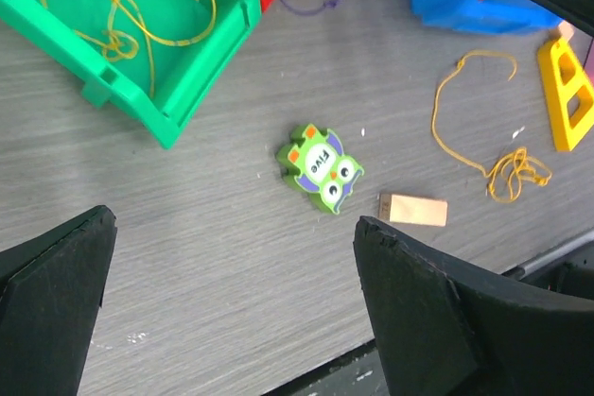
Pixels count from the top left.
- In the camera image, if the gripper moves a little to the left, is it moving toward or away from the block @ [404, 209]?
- away from
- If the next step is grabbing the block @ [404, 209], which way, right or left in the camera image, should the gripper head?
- right
